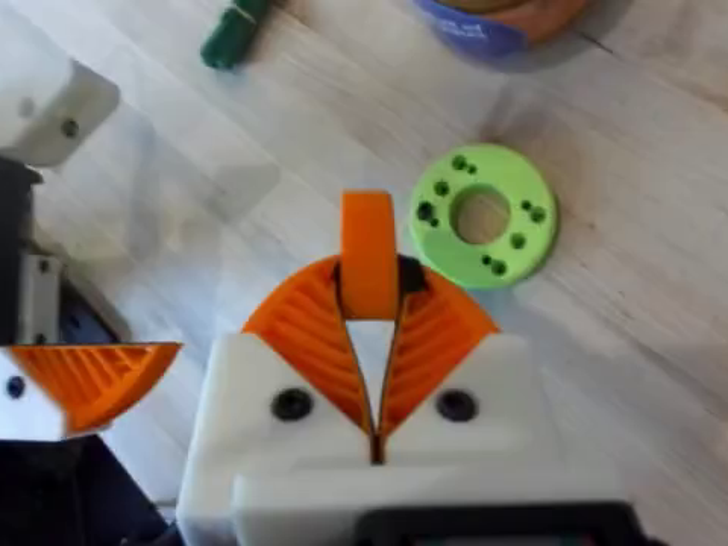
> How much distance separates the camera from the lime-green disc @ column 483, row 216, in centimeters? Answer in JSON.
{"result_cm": 37.2}
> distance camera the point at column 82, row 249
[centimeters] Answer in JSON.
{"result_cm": 48.4}
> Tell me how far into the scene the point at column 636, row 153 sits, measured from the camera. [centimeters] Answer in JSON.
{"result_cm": 34.8}
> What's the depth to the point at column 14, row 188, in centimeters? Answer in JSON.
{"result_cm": 28.5}
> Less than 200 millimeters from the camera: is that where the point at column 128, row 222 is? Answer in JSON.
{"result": false}
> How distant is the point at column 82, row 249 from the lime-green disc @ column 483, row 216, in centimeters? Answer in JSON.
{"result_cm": 34.5}
